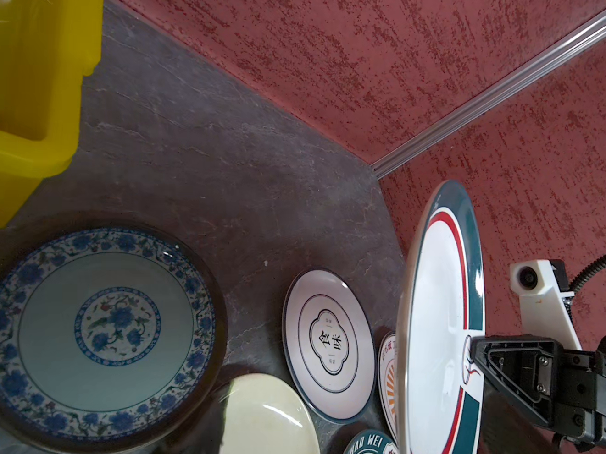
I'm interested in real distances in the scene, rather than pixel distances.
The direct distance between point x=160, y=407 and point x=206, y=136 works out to 27.9cm.
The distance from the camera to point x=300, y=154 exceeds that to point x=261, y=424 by 27.0cm.
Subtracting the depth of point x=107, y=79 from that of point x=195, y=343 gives -5.5cm.
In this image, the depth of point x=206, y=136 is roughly 40.6cm.
